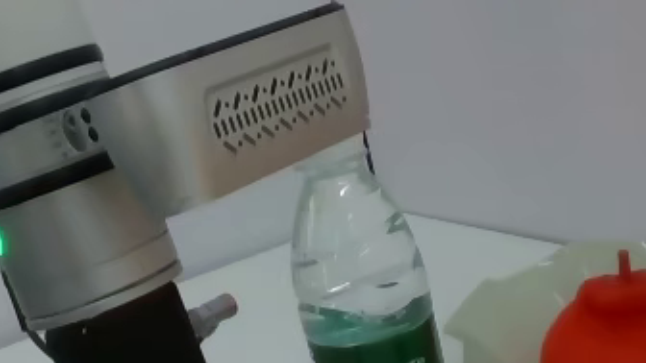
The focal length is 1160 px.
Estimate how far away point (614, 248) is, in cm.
62.9
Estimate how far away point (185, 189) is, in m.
0.357
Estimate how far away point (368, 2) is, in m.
0.981
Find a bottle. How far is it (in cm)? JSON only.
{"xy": [375, 342], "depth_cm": 49.9}
